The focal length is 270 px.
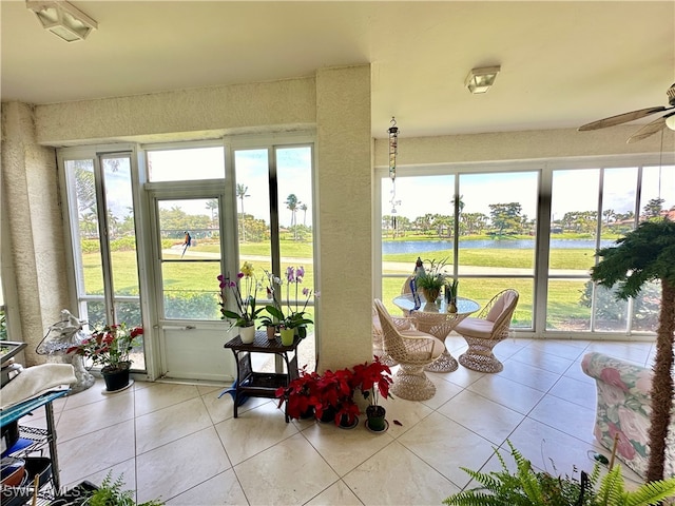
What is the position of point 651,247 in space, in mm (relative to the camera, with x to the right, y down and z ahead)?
(1276, -24, 1080)

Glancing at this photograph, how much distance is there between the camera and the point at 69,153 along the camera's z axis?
262cm

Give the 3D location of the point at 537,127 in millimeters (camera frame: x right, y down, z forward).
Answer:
(2480, -1564, 3297)

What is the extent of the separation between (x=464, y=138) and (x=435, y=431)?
3386mm

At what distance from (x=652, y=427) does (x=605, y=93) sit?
2.75 meters

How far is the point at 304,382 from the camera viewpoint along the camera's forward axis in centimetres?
203

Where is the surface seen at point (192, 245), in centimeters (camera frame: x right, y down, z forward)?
(-145, -8, 266)

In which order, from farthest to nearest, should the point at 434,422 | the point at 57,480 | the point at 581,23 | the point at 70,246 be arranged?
the point at 70,246, the point at 434,422, the point at 581,23, the point at 57,480

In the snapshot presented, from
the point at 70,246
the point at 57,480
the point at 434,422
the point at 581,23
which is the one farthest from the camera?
the point at 70,246

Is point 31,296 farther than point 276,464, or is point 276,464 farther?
point 31,296

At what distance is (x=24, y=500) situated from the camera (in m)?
1.07

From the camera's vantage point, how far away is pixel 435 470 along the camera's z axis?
1.68m

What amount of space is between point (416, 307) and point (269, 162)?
2.15m

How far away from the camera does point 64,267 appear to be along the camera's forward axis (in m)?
2.72

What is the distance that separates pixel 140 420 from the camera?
218cm

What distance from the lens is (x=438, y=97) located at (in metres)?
2.46

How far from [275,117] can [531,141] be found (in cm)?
327

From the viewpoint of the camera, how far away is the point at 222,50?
1752 millimetres

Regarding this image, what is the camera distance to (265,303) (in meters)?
2.57

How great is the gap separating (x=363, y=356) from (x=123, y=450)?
182 centimetres

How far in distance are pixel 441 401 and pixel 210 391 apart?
2.17 metres

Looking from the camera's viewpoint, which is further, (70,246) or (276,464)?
(70,246)

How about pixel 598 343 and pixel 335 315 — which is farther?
pixel 598 343
